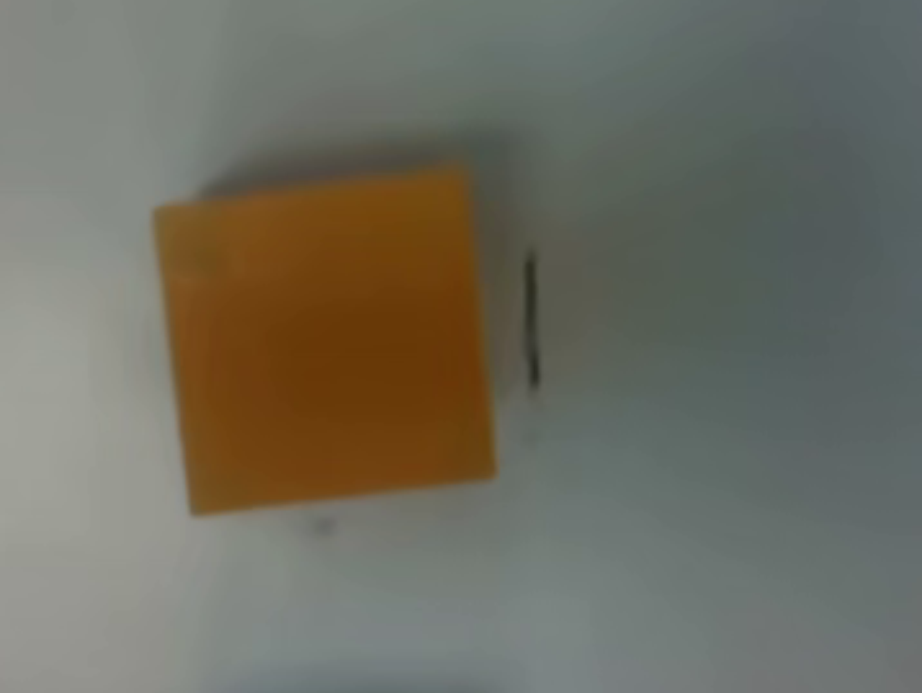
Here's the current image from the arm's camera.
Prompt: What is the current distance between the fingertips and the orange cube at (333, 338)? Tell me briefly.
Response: Measured at the fingertips, my distance to the orange cube at (333, 338) is 8.1 centimeters.

